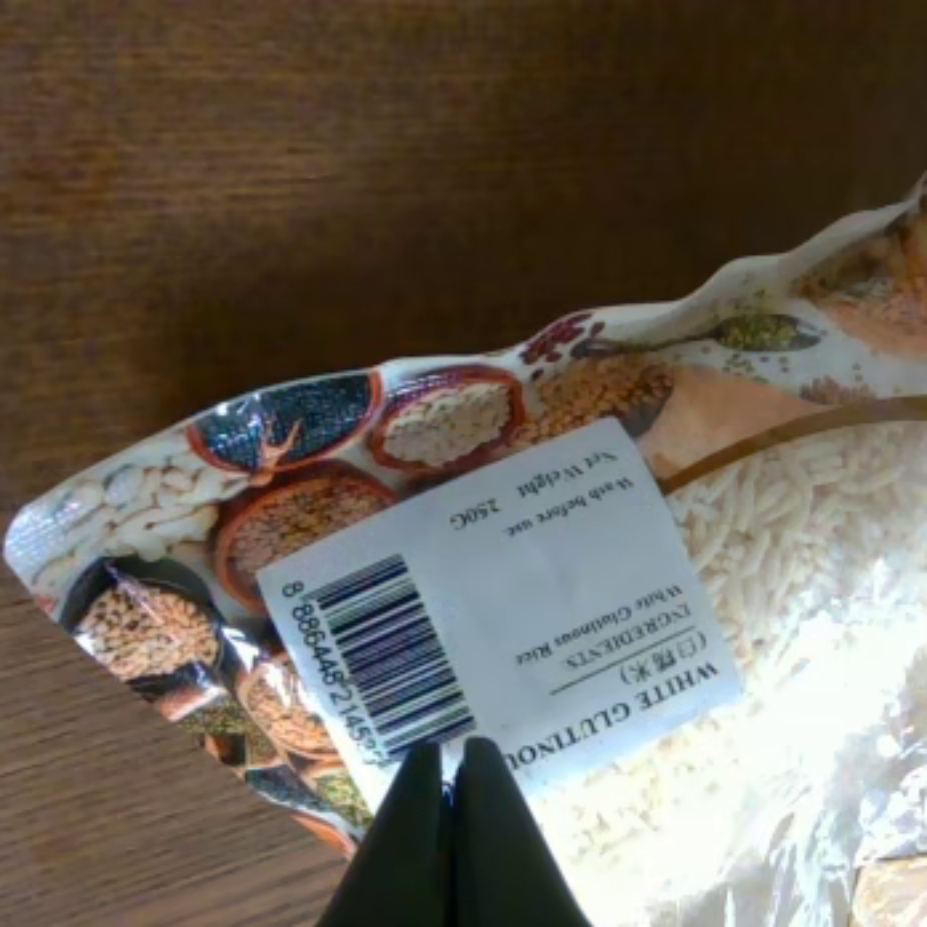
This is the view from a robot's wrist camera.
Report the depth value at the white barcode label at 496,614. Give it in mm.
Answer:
106 mm.
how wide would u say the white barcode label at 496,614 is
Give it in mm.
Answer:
Just about 49 mm.
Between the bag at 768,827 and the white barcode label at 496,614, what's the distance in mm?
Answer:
Close to 54 mm.
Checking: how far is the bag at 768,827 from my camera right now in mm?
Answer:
Looks like 123 mm.
